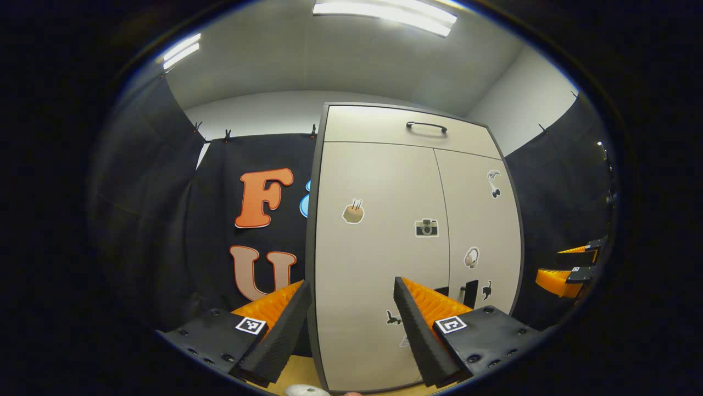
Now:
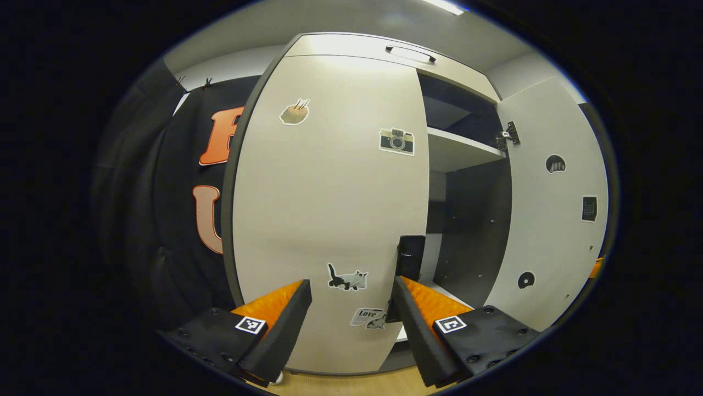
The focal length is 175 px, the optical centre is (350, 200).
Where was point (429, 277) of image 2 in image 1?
hidden
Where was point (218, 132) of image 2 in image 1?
[250, 196]
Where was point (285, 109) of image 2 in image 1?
[345, 208]
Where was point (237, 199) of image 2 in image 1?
[319, 278]
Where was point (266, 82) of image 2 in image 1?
[319, 175]
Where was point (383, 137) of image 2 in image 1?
[417, 227]
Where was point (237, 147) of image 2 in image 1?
[312, 240]
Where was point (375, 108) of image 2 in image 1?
[409, 202]
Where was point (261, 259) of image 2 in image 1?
[340, 315]
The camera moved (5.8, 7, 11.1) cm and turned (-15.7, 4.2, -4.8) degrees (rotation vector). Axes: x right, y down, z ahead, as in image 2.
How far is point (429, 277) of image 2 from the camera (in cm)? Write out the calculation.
In image 1: hidden, so can't triangulate
Estimated depth ≈ 54.0 cm
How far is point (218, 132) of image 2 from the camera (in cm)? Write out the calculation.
In image 1: (250, 196)
Lens distortion: too large to triangulate
Estimated depth ≈ 53.5 cm
